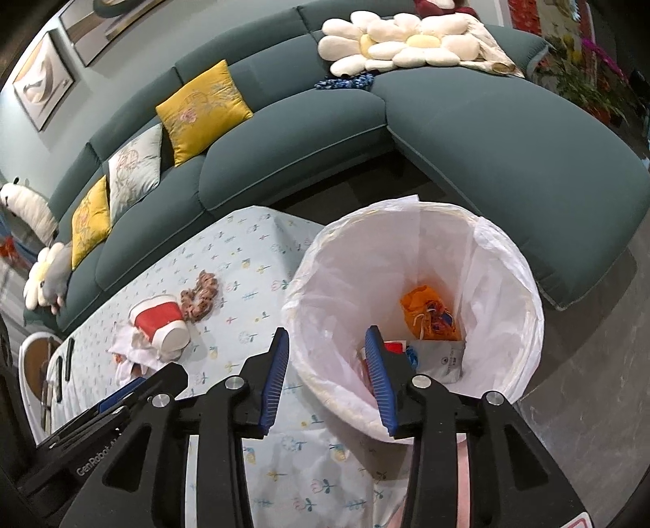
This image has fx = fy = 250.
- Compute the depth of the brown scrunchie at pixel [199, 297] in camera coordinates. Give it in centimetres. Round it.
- 33 cm
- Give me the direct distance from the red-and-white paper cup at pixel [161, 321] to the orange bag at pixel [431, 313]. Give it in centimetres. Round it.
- 41 cm
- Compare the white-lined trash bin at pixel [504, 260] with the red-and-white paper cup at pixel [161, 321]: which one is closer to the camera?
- the white-lined trash bin
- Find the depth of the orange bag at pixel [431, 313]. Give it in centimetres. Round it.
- 38 cm
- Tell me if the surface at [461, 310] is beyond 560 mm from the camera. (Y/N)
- N
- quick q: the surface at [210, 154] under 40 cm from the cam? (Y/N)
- N
